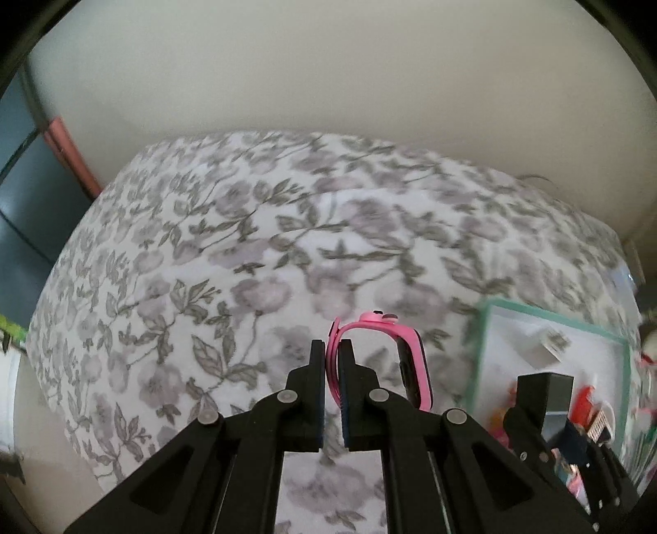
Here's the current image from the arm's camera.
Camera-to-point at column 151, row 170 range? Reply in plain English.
Along the camera's viewing axis, the point at column 151, row 170 is 44.8 centimeters out.

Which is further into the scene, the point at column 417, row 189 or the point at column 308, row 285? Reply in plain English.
As for the point at column 417, row 189 and the point at column 308, row 285, the farther away is the point at column 417, row 189.

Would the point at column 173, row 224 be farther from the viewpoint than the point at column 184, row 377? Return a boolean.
True

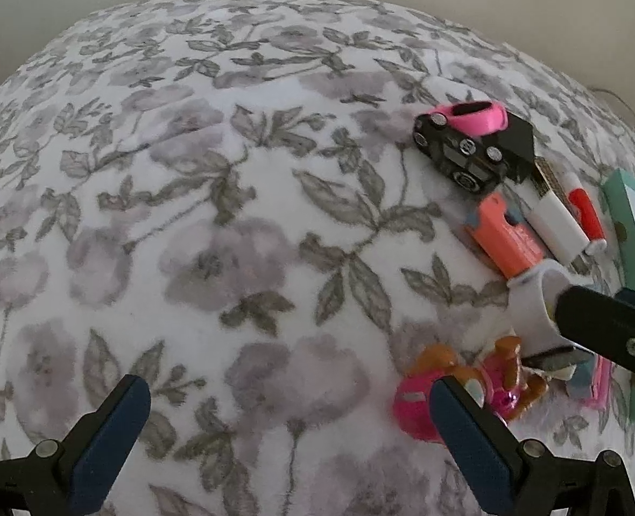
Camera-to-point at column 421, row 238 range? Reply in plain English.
Along the camera's viewing axis, the point at column 421, row 238 is 19.2 centimeters out.

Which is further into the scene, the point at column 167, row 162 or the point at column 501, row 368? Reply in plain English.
As for the point at column 167, row 162 and the point at column 501, row 368, the farther away is the point at column 167, row 162.

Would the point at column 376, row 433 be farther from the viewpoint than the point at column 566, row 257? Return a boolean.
False

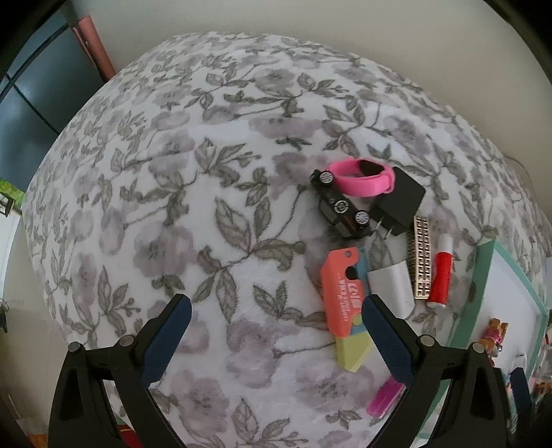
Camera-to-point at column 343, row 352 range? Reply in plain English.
Along the camera's viewing axis, the point at column 343, row 352 is 14.6 centimeters out.

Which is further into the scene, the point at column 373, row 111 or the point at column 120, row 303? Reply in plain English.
As for the point at column 373, row 111 and the point at column 120, row 303, the farther away is the point at column 373, row 111.

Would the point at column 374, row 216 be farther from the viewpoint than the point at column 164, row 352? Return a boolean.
True

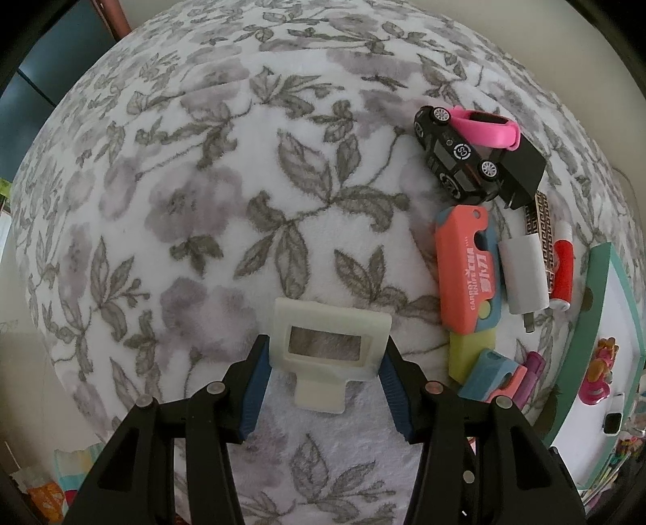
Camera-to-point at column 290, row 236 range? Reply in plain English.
Along the camera's viewing axis, the point at column 290, row 236 is 13.5 centimeters out.

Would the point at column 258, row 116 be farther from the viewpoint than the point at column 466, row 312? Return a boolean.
True

